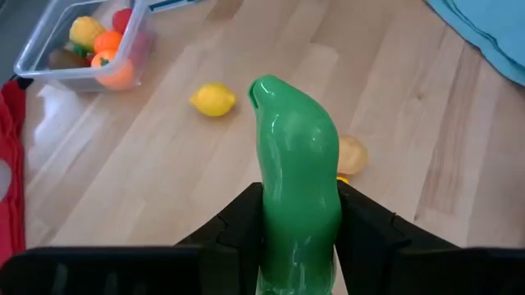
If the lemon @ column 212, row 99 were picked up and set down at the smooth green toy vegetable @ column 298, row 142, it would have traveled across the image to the right.
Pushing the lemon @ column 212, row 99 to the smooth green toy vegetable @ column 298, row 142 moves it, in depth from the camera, closer
